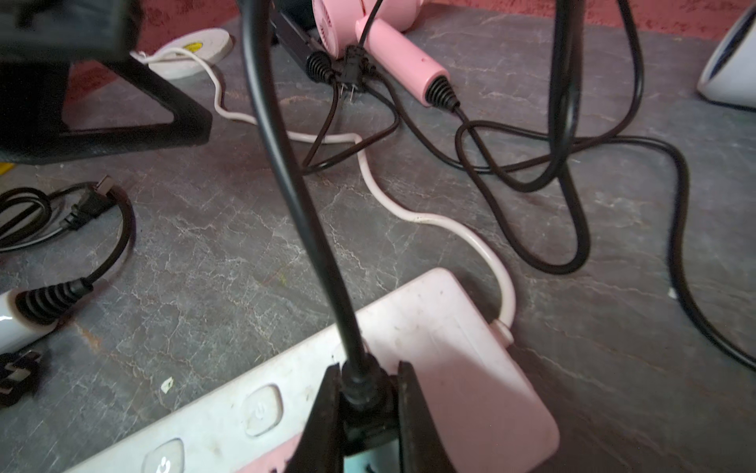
Would the plug at pixel (95, 202) remain out ahead of the end effector after it moves 30 cm forward? True or false?
=> False
Is the tool tip left of the plug at pixel (95, 202)? True or false?
=> False
